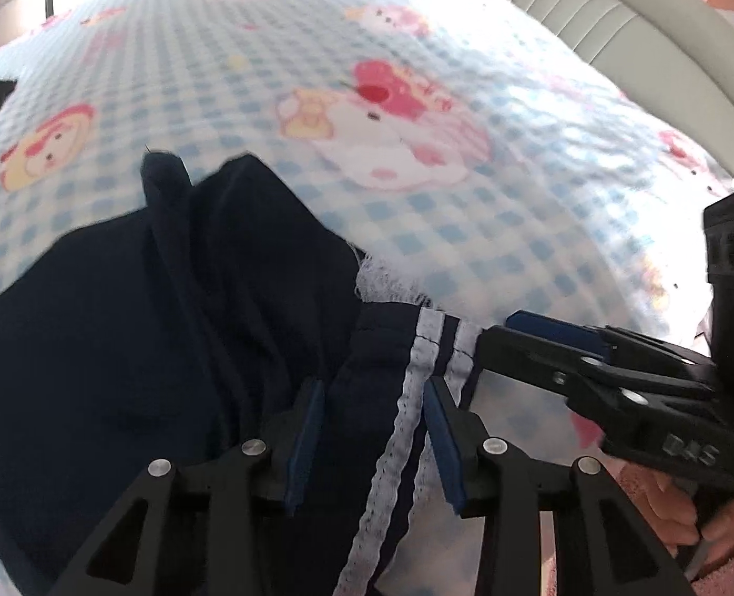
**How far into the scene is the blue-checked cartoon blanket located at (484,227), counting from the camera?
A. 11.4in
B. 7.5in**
B

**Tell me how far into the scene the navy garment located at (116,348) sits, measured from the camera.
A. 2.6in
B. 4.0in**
B

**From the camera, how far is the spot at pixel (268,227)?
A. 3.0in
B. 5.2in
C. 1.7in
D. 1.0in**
B

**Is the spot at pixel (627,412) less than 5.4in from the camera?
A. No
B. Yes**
B

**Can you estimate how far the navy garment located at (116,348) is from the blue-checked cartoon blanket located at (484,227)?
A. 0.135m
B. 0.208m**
B

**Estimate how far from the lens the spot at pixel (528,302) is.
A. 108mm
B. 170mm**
B

